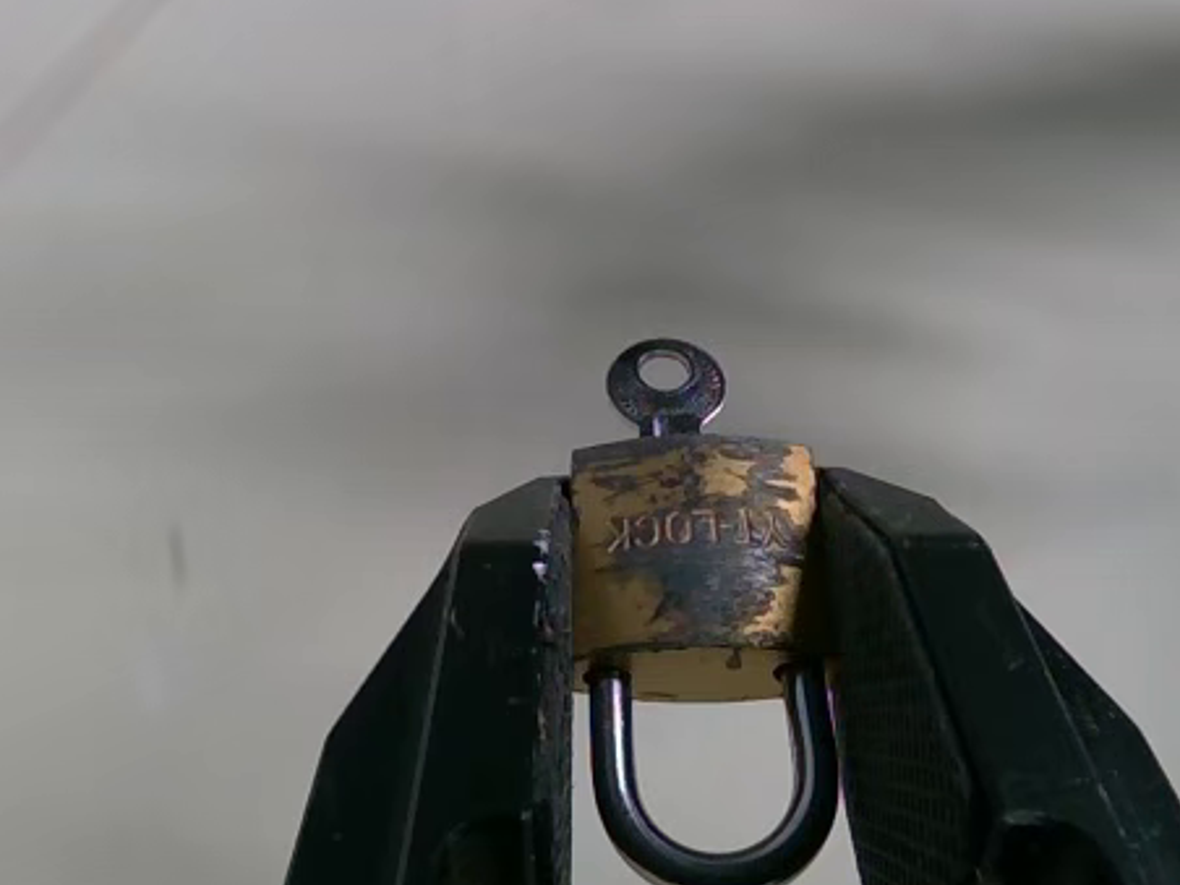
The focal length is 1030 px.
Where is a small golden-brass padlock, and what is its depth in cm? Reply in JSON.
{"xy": [690, 541], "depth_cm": 8.8}
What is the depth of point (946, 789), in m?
0.061
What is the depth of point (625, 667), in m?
0.089
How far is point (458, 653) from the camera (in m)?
0.067
